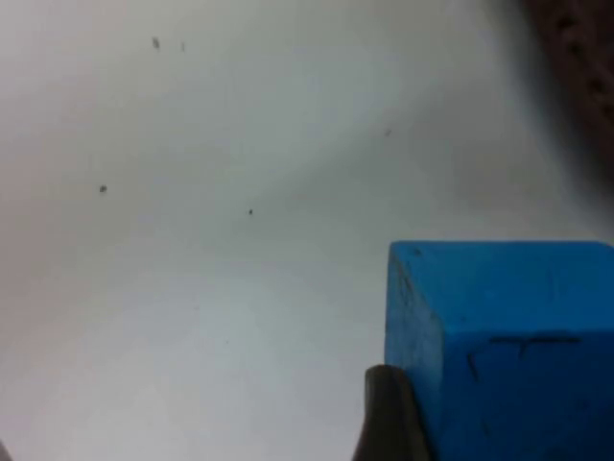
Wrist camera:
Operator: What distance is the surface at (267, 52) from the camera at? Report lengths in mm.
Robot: 267
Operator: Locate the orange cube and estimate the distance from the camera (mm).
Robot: orange cube not found
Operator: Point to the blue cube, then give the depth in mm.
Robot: (504, 351), 85 mm
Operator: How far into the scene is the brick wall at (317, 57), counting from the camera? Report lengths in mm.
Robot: not visible
